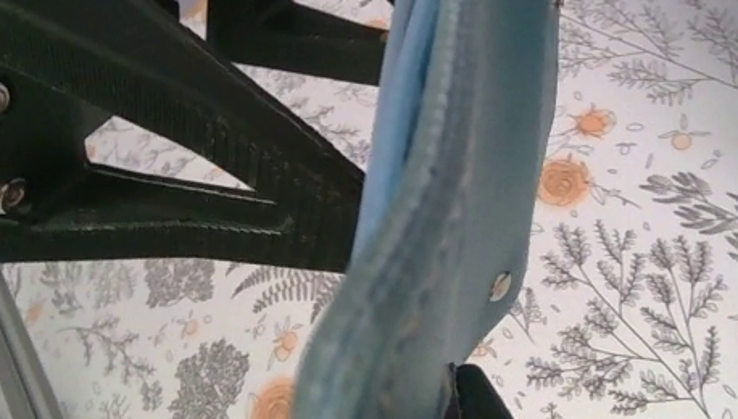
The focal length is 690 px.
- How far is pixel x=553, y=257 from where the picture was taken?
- about 357 mm
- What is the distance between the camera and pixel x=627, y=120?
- about 364 mm
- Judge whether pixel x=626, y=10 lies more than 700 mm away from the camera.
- no
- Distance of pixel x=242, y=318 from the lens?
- about 445 mm
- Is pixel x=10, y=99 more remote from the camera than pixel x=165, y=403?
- no
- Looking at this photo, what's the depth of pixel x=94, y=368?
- about 493 mm
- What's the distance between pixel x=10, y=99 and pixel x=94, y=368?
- about 424 mm
